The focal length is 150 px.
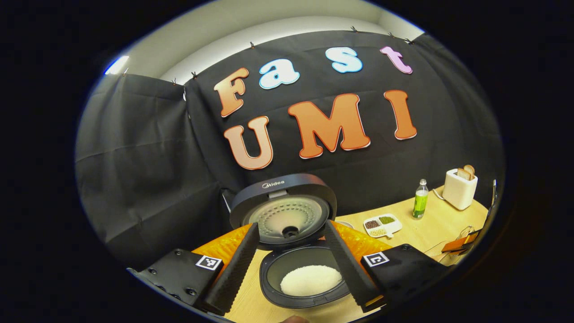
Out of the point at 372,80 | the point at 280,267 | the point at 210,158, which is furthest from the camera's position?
the point at 210,158

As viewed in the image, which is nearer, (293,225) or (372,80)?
(293,225)

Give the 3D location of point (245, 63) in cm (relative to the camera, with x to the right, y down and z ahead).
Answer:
(-28.2, -76.8, 72.0)

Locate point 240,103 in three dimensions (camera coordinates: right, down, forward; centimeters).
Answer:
(-28.4, -40.5, 77.1)

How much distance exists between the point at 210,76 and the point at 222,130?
55.4 centimetres

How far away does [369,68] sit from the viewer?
51.0cm

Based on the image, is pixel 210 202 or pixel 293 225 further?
pixel 210 202

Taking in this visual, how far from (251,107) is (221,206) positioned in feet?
2.533

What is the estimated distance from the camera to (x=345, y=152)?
64.3cm

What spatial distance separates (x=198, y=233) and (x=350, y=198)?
88.2 centimetres

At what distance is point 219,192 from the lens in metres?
0.925

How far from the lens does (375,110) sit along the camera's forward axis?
0.556 metres

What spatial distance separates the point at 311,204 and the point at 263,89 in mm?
748

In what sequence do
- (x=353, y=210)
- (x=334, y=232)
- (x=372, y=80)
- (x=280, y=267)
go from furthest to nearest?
(x=353, y=210) > (x=372, y=80) > (x=280, y=267) > (x=334, y=232)

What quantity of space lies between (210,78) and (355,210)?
1.414m

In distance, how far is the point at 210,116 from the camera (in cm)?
87.3

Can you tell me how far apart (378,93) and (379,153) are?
343 millimetres

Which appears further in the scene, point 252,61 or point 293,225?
point 252,61

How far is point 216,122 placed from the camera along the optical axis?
2.787ft

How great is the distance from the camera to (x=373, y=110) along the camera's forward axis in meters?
0.559

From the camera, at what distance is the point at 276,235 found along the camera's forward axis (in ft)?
1.099

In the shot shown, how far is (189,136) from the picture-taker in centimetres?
81.2

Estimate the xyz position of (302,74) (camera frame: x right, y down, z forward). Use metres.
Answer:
(0.082, -0.543, 0.640)
